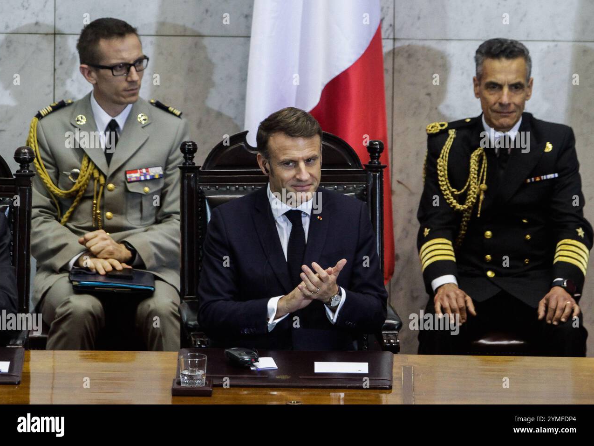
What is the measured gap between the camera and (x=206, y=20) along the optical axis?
8.61m

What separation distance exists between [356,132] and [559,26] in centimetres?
149

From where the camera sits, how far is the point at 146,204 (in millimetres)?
7547

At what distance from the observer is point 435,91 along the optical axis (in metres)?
8.71

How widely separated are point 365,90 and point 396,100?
0.98 metres

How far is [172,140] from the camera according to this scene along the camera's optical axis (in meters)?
7.73

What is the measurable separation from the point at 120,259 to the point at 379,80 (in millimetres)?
1606

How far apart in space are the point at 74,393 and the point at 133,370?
436 millimetres

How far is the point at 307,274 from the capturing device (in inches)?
204

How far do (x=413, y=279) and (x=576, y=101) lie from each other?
1.27m

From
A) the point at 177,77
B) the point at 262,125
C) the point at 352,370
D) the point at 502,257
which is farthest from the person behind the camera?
the point at 177,77

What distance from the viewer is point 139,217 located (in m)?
7.56

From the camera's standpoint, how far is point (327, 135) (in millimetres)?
6840

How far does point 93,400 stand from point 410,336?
499 centimetres

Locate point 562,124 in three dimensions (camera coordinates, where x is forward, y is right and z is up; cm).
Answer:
(796, 124, 46)

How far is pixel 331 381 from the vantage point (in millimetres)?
4445

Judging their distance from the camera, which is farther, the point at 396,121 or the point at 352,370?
the point at 396,121

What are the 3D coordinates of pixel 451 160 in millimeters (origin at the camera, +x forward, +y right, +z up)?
(7570, 687, 277)

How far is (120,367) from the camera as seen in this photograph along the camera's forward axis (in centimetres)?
473

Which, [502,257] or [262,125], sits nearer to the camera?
[262,125]

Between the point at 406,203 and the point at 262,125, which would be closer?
the point at 262,125

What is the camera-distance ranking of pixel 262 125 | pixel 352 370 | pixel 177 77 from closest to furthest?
1. pixel 352 370
2. pixel 262 125
3. pixel 177 77

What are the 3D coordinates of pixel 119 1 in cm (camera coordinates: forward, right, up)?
(849, -89, 110)
